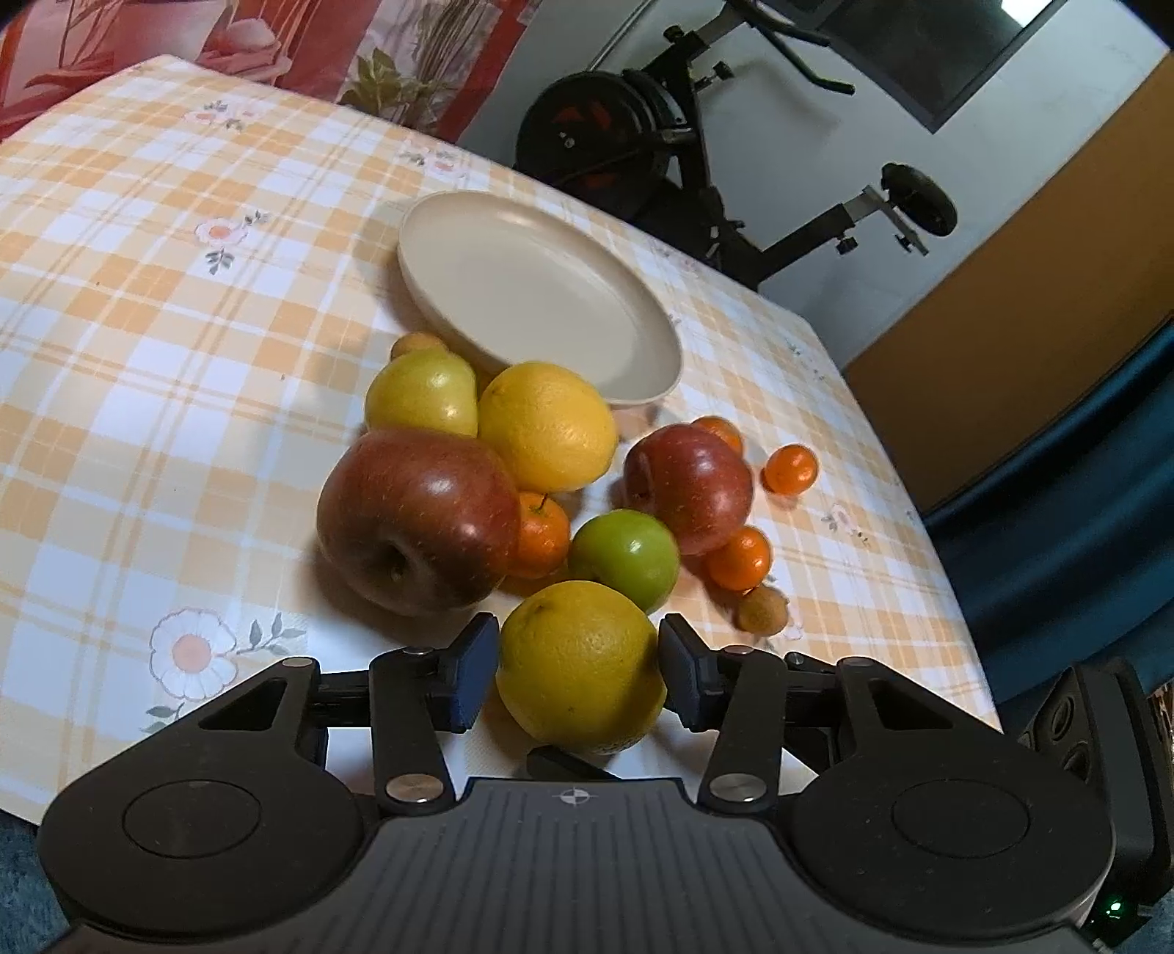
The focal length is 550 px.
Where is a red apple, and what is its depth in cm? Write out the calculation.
Location: (682, 475)
Opposite edges: (641, 440), (738, 529)
Size in pixels = sqrt((738 - 641)^2 + (529 - 440)^2) = 132 px
Real size ≈ 6.0 cm
Depth = focal length * real size / size in pixels = 550 * 6.0 / 132 = 25.0 cm
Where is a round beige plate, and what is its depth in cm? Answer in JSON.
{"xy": [511, 286], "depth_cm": 32.7}
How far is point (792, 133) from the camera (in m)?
1.183
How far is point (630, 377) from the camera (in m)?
0.334
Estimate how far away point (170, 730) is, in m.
0.061
